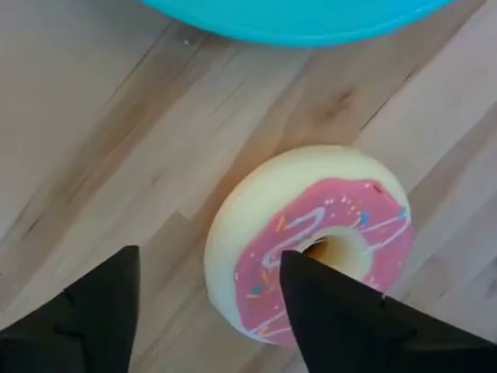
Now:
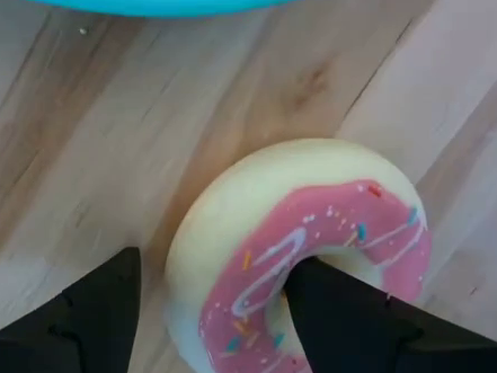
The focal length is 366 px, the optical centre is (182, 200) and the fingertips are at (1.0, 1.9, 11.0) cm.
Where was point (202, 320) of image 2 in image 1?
[238, 265]
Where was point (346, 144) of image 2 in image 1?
[359, 153]
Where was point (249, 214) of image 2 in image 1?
[283, 193]
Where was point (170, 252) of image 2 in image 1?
[219, 213]
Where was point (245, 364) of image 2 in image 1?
[262, 308]
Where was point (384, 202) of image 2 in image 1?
[383, 198]
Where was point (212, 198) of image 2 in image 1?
[255, 180]
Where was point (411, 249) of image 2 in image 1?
[397, 238]
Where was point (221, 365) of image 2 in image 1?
[244, 305]
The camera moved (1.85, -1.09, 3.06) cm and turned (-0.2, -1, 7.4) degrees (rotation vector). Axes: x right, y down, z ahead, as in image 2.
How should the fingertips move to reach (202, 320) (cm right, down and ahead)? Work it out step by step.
Match in image 1: (238, 265)
Lens distortion: small
With the camera's turn undone = (238, 265) rotated by (0.2, 1, -7.4) degrees = (252, 256)
Shift in y = 256 − 320 = -64 px
Pixels from centre = 256 − 200 = 56 px
Depth = (focal length × move down − pixels from centre × move ahead) / shift = (366 × (-1.09) − 56 × 3.06) / (-64) = (-398.94 − 171.36) / (-64) = -570.3 / (-64) = 8.9 cm
Right of the camera = (x − centre x) × depth / focal length = (202 − 182) × 8.9 / 366 = 0.5 cm
Down from the camera = (y − centre y) × depth / focal length = (320 − 200) × 8.9 / 366 = 2.9 cm
From the fingertips = (right, down, depth) − fingertips = (0.5, 2.9, 8.9) − (1.0, 1.9, 11.0) = (-0.5, 1.0, -2.1) cm
Between the fingers? yes
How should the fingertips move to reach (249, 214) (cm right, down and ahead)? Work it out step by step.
Match in image 1: (283, 193)
Lens distortion: small
With the camera's turn undone = (283, 193) rotated by (0.2, 1, -7.4) degrees = (288, 178)
Shift in x = 288 − 249 = 39 px
Pixels from centre = 288 − 182 = 106 px
Depth = (focal length × move right − pixels from centre × move ahead) / shift = (366 × 1.85 − 106 × 3.06) / 39 = (677.1 − 324.36) / 39 = 352.74 / 39 = 9.0 cm
Right of the camera = (x − centre x) × depth / focal length = (249 − 182) × 9.0 / 366 = 1.6 cm
Down from the camera = (y − centre y) × depth / focal length = (214 − 200) × 9.0 / 366 = 0.3 cm
From the fingertips = (right, down, depth) − fingertips = (1.6, 0.3, 9.0) − (1.0, 1.9, 11.0) = (0.6, -1.6, -2.0) cm
Between the fingers? no
